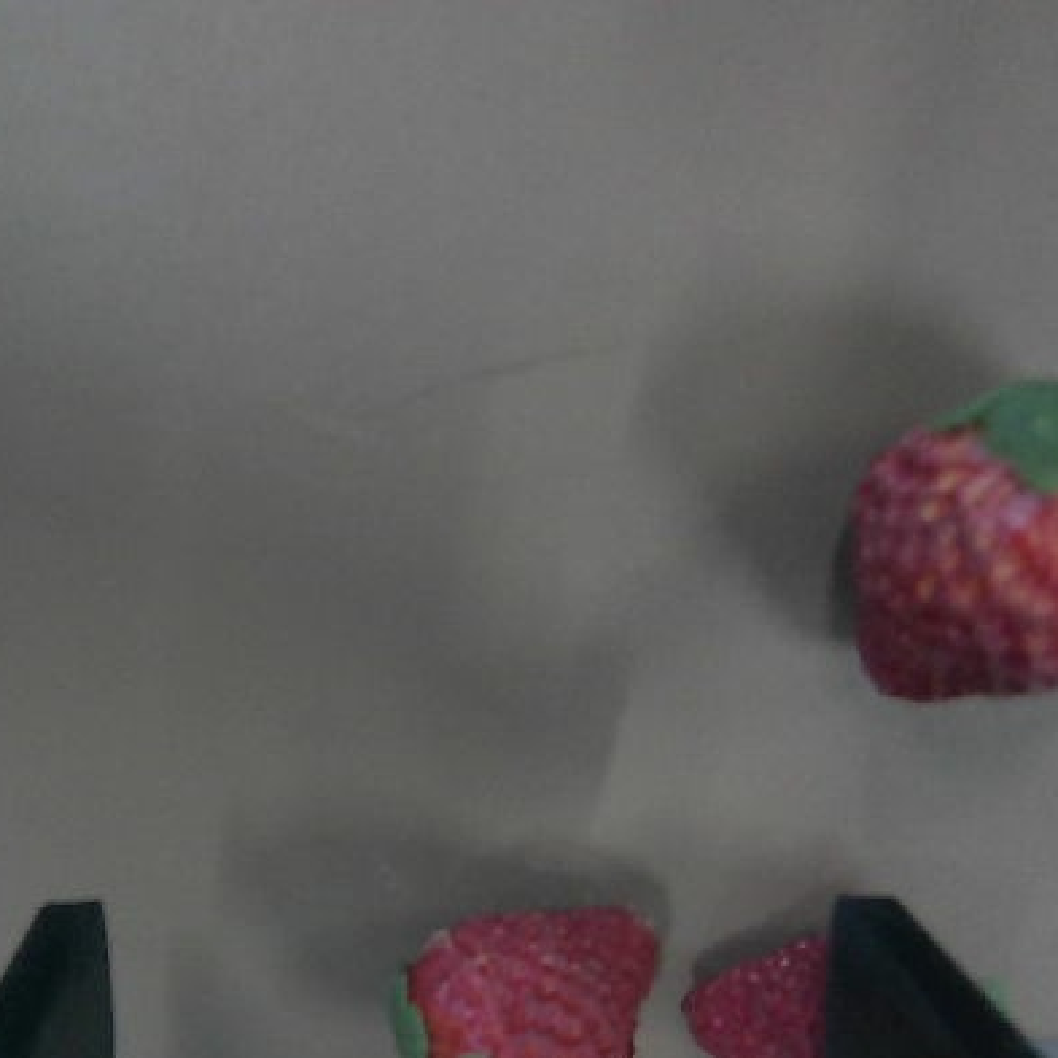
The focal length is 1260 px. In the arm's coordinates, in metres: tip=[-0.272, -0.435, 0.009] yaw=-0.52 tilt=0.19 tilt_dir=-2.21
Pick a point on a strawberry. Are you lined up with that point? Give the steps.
Strawberry: pixel (1027, 526)
Going straight down, the gripper lands at: (464, 945)
Offset right in the picture ≈ 0.052 m
Offset up in the picture ≈ 0.061 m
Picture right, in the arm's axes = (cos(yaw), sin(yaw)) = (cos(-0.52), sin(-0.52)) = (0.868, -0.497)
Picture up, in the arm's axes = (-sin(yaw), cos(yaw)) = (0.497, 0.868)
Move = offset right × picture right + offset up × picture up = 0.052 × (0.868, -0.497) + 0.061 × (0.497, 0.868) = (0.075, 0.027) m
Target = tip + move = (-0.272, -0.435) + (0.075, 0.027) = (-0.197, -0.408) m
Distance to move = √(0.075² + 0.027²) = 0.080 m
Lined up (within 0.02 m)? 0.080 ≥ 0.02, so no
